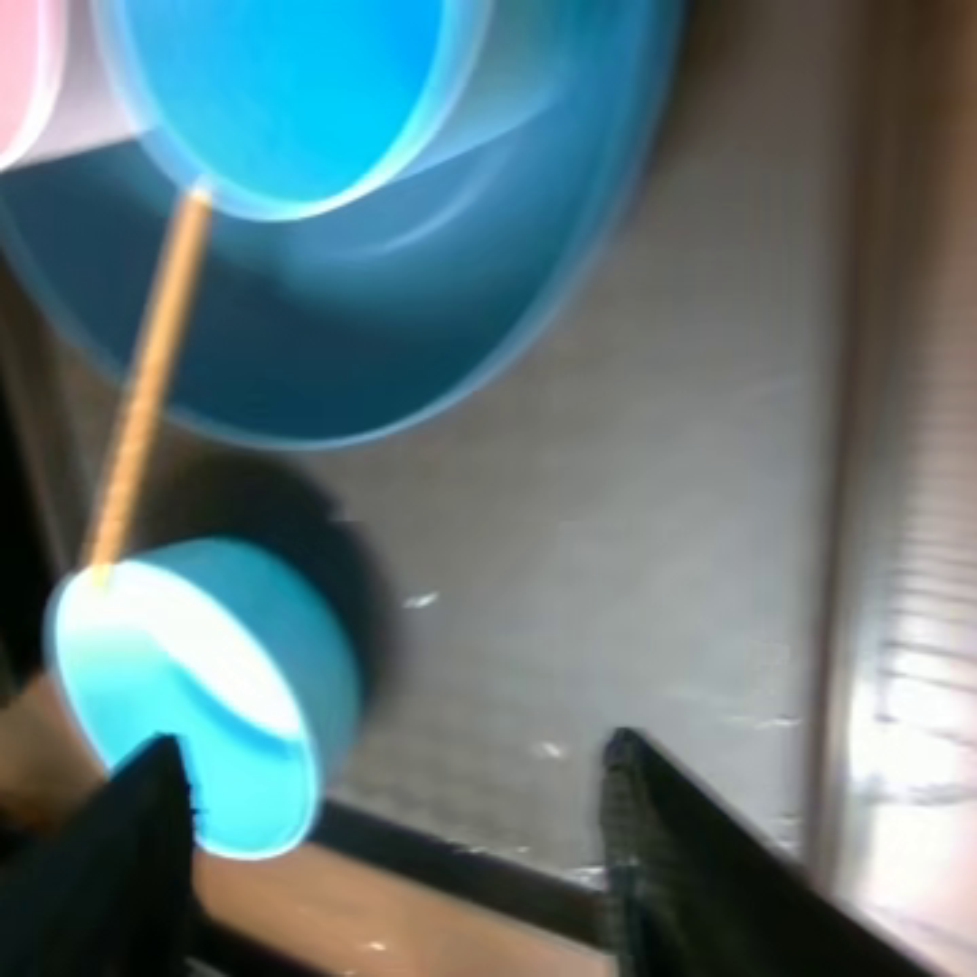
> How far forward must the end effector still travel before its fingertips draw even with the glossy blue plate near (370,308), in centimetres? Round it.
18
